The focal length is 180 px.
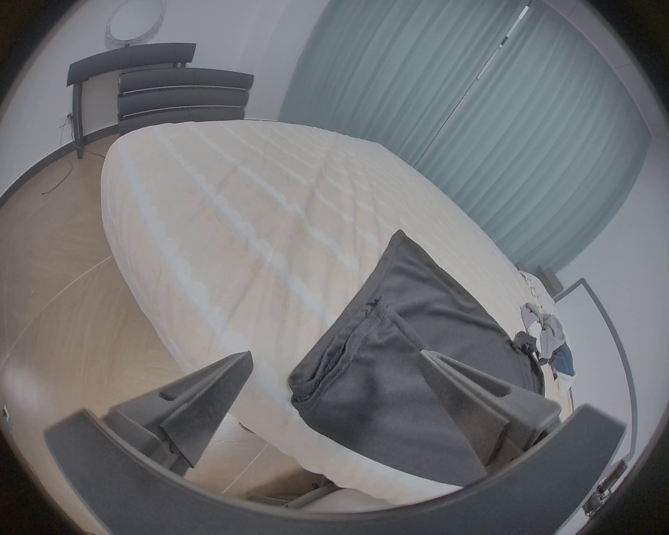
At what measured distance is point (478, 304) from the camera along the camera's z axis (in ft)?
0.992

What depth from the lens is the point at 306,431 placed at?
10.5 cm

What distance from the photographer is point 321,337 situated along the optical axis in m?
0.150

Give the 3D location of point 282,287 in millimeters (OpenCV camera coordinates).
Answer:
(-47, 18, 162)

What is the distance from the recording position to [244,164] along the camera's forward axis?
0.257 m

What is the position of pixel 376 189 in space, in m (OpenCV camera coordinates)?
(0.106, -0.198, 0.429)

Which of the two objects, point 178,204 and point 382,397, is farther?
point 178,204

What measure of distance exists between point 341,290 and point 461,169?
161.8cm

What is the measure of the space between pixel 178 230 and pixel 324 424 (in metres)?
0.215

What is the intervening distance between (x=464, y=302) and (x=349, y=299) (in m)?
0.246

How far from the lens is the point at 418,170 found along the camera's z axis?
1345mm

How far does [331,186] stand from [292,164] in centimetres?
9.3

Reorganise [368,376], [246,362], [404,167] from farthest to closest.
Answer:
1. [404,167]
2. [368,376]
3. [246,362]

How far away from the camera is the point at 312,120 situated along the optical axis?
158.8cm

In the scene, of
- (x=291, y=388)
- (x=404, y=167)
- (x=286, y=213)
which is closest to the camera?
(x=291, y=388)

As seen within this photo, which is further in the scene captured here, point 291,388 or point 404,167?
point 404,167

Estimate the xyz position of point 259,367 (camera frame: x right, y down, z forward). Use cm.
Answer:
(-5.5, 7.3, 11.7)

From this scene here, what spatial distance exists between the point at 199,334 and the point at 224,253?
0.076 m

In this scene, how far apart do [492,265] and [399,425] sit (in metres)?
0.780

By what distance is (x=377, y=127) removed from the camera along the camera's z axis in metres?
1.325

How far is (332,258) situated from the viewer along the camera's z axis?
214mm

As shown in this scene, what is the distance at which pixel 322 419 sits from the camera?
10.9 centimetres
